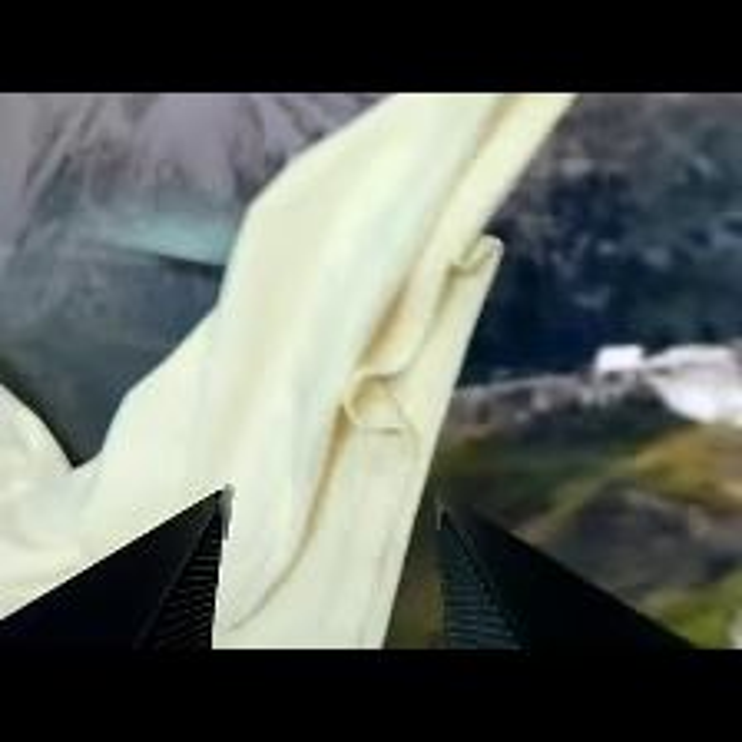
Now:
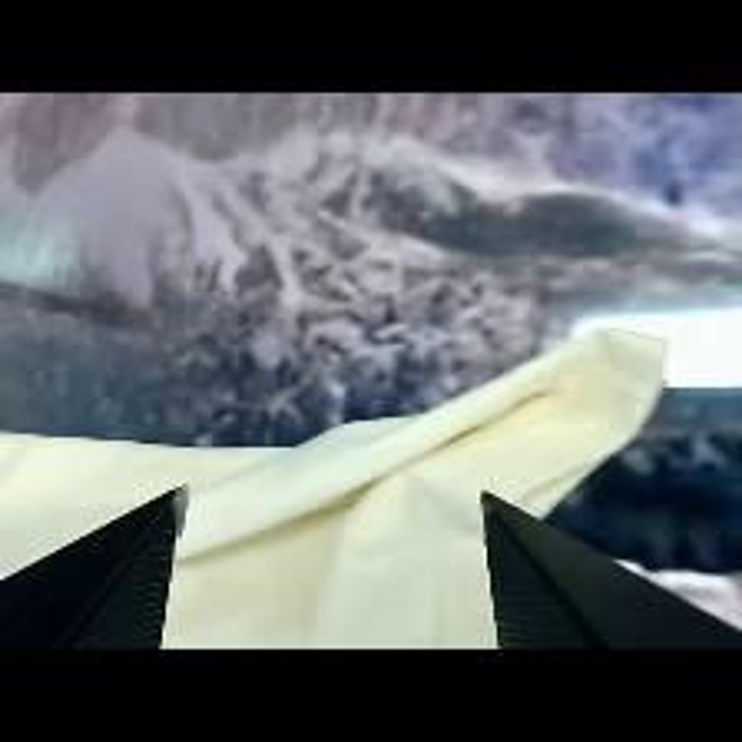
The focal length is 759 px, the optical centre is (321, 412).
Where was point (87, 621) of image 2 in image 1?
on the gripper
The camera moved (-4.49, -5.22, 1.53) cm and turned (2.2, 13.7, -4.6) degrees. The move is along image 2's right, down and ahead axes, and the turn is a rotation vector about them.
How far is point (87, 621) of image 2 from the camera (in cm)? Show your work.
Match in image 1: it moves with the camera, so can't triangulate
Estimated depth ≈ 10.7 cm
